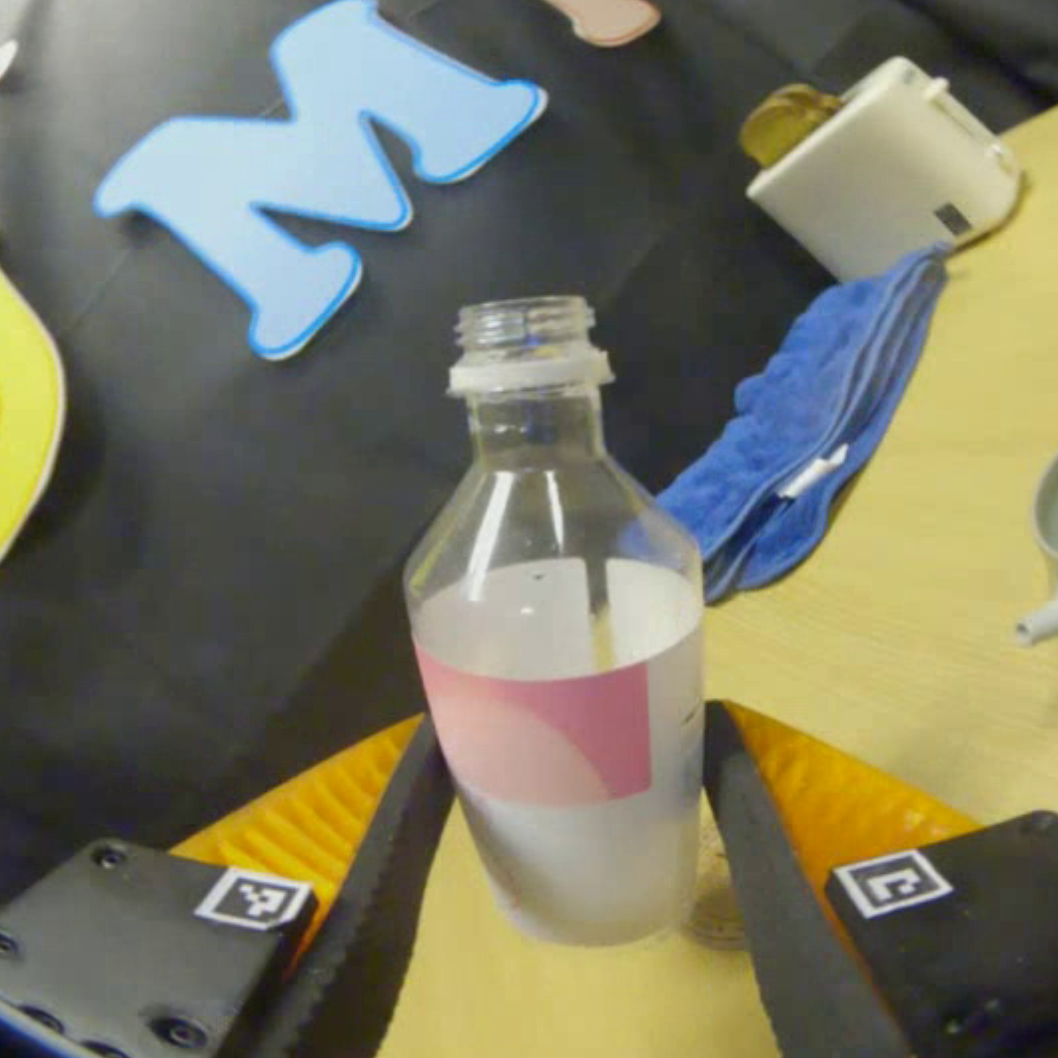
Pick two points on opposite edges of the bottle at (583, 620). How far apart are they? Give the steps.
Real size ≈ 5.3 cm
Endpoints: (412, 620), (699, 620)
Size in the image = 699 − 412 = 287 px
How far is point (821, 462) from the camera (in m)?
0.384
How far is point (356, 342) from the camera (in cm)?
49.6
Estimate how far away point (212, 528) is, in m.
0.460
